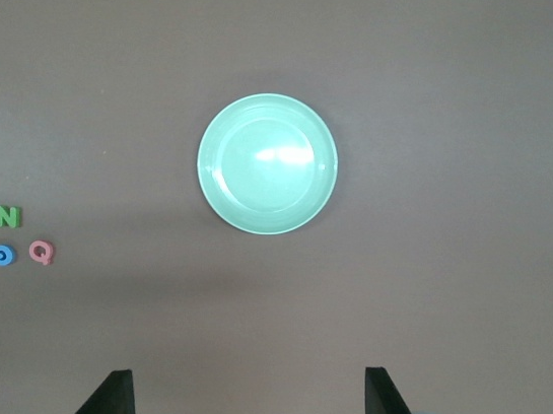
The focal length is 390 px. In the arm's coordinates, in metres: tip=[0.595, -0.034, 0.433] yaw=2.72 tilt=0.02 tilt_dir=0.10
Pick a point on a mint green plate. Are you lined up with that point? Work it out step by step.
Mint green plate: pixel (267, 164)
Spot straight below the gripper: (271, 234)
Error right in the image: about -0.005 m
Error up in the image: about 0.103 m
Image right, in the arm's axes = (cos(yaw), sin(yaw)) = (cos(2.72), sin(2.72)) = (-0.912, 0.409)
Image up, in the arm's axes = (-sin(yaw), cos(yaw)) = (-0.409, -0.912)
Move = error right * image right + error up * image up = -0.005 * (-0.912, 0.409) + 0.103 * (-0.409, -0.912) = (-0.038, -0.096) m
Target = tip + move = (0.595, -0.034) + (-0.038, -0.096) = (0.557, -0.130) m
Distance to move = sqrt((-0.038)^2 + (-0.096)^2) = 0.103 m
Lined up (within 0.02 m)? 0.103 >= 0.02, so no
